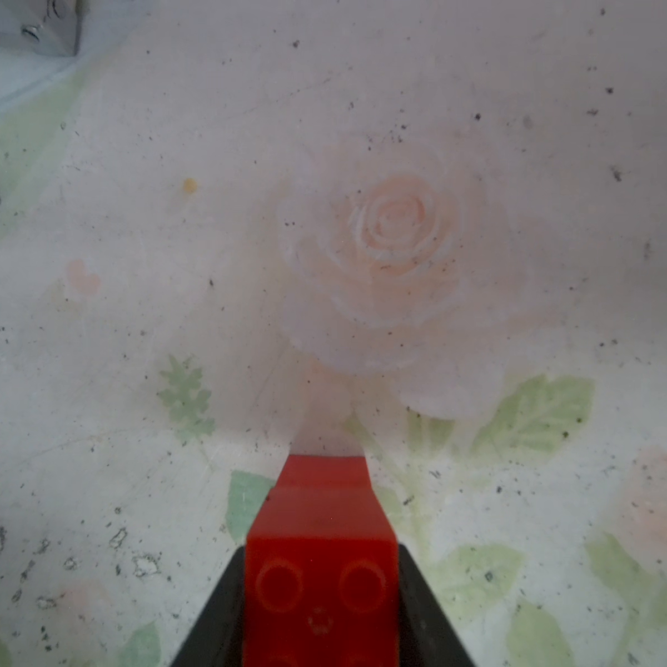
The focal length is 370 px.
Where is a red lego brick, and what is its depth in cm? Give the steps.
Position in the image: (322, 545)
Edges: (245, 561), (397, 561)
Size in pixels = 397 - 245 = 152 px
Actual size: about 3.1 cm
Depth = focal length * actual size / size in pixels = 370 * 3.1 / 152 = 7.5 cm
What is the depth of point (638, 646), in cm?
15.0
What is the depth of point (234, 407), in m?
0.158
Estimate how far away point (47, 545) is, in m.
0.163
